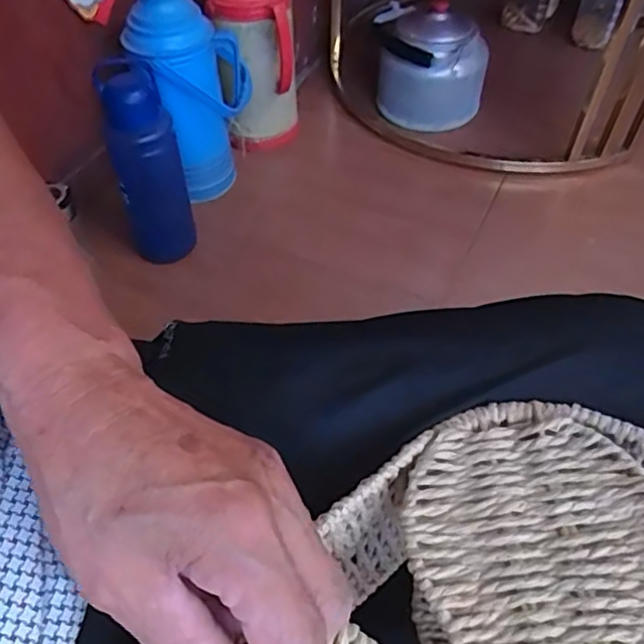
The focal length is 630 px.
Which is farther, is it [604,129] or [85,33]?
[604,129]

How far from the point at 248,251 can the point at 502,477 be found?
0.862 metres

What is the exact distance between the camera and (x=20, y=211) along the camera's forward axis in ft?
0.951

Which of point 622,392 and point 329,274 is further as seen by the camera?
point 329,274

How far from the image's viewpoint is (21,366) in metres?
0.232

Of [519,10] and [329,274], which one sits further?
[519,10]

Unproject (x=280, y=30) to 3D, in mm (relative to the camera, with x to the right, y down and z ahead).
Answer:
(-71, -488, 1057)

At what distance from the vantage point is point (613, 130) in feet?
4.600

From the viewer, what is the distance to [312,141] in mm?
1304

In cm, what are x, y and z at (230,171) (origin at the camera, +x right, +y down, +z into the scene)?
(-17.1, -27.9, 116.2)

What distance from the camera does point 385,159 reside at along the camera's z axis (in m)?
1.250

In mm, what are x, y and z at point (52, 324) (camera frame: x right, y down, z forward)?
(-109, 1, 248)

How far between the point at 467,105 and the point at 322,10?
370 millimetres

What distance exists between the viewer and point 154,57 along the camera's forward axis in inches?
37.28

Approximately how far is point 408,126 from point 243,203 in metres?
0.381

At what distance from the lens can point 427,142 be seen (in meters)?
1.265

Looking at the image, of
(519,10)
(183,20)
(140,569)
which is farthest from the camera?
(519,10)

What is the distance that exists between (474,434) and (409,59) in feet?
3.457

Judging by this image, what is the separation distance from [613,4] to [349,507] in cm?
161.9

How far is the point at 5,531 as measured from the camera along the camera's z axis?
0.846 feet

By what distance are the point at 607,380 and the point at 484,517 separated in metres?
0.094

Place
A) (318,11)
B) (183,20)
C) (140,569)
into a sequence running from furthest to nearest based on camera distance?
(318,11)
(183,20)
(140,569)

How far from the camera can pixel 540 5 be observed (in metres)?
1.569
